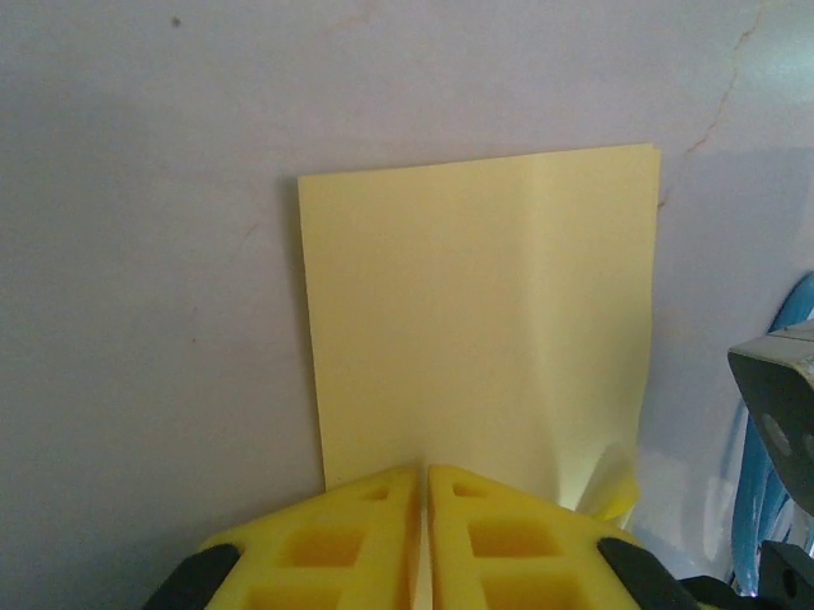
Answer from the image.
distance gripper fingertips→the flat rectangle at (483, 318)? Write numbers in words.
three centimetres
